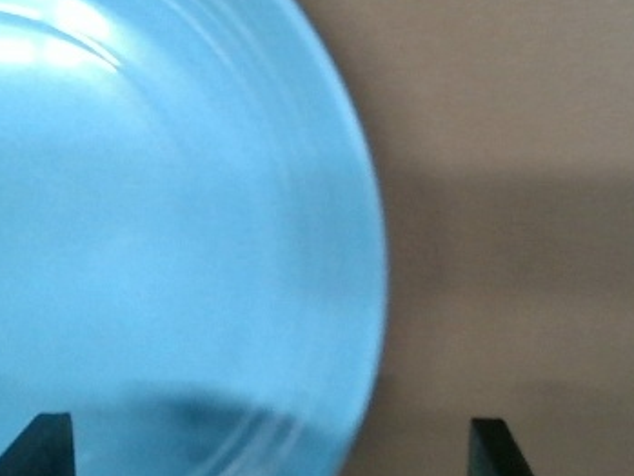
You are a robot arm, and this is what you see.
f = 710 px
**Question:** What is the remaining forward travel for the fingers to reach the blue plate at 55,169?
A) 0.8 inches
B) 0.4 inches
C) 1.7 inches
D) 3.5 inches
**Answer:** B)

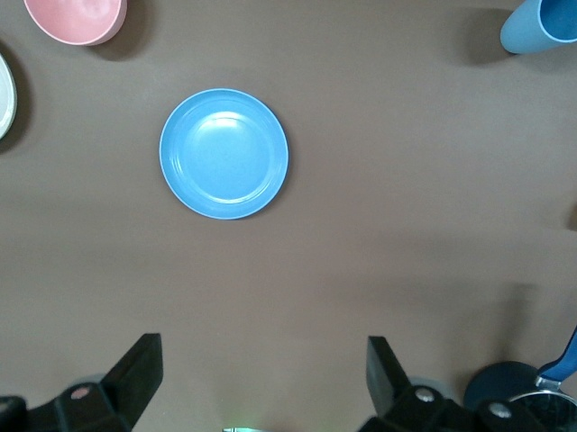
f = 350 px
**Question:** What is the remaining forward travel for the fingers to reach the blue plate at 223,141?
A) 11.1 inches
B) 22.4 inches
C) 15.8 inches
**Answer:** C)

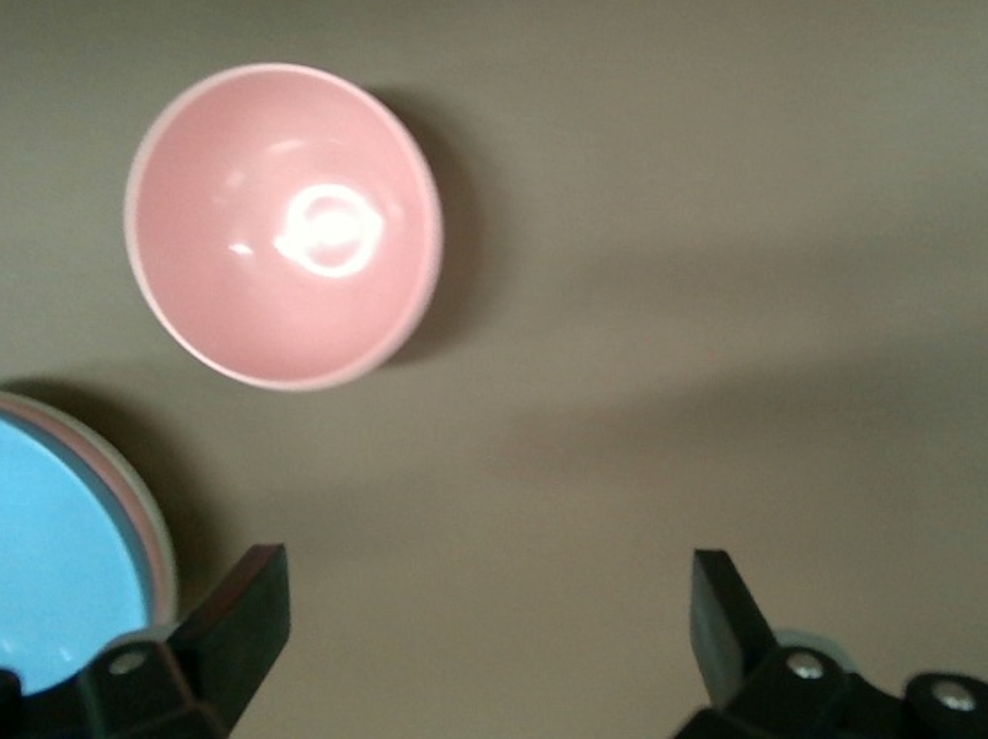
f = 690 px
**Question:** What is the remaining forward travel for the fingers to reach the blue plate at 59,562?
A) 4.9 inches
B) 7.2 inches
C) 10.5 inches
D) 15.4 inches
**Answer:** B)

